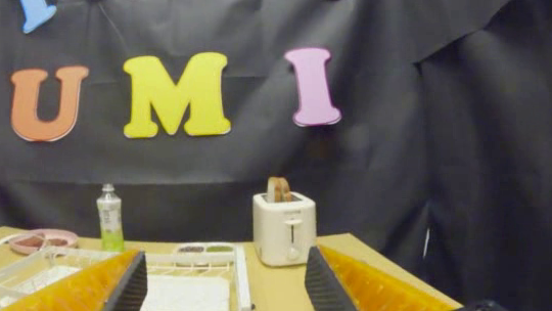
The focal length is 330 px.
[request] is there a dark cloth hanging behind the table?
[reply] yes
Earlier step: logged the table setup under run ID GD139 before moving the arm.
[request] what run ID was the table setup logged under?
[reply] GD139
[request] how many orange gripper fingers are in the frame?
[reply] two
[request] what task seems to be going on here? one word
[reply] toasting
[request] Does the toaster @ [282, 228] appear closer to the camera than the spot @ [191, 291] in this picture?
[reply] No
